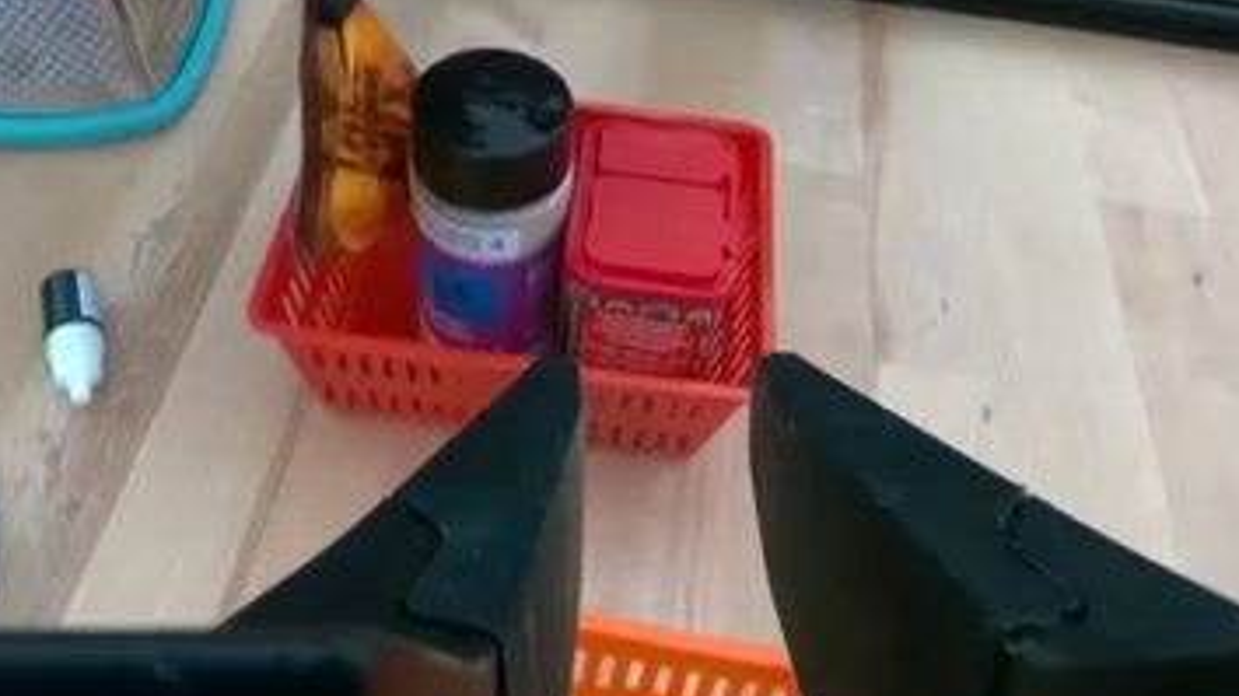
Prompt: What's the span of the brown packet at (355, 71) along its longest direction in inches?
Response: Roughly 2.7 inches

